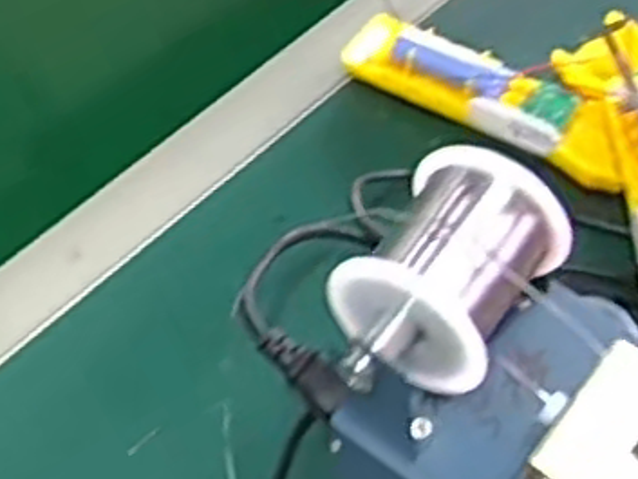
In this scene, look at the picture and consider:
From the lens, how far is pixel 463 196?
0.391 m

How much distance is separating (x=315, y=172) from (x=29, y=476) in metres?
0.214

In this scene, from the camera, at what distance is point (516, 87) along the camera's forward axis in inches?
21.86

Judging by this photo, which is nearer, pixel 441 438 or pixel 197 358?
pixel 441 438

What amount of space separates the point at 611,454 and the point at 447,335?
7.4cm

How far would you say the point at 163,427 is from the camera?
1.559ft

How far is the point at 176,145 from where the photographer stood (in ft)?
1.821

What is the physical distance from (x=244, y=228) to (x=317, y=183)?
4.6 centimetres

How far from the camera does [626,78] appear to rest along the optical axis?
528mm

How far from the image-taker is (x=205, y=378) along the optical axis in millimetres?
492

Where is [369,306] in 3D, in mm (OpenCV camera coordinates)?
(19, 25, 386)

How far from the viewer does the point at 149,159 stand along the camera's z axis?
1.814 ft

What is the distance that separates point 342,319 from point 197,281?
0.141 m

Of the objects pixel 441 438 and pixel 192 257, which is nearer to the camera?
pixel 441 438

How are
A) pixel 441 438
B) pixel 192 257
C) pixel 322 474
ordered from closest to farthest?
1. pixel 441 438
2. pixel 322 474
3. pixel 192 257

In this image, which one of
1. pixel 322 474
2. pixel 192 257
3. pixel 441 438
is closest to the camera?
pixel 441 438

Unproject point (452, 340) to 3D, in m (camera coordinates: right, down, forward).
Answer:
(0.047, 0.036, 0.367)

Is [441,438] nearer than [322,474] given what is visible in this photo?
Yes

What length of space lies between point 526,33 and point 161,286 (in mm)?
262

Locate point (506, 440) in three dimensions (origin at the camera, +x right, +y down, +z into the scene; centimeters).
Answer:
(7.3, 7.8, 40.3)

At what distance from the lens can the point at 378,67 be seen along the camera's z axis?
573 mm

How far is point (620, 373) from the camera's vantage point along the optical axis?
391 millimetres
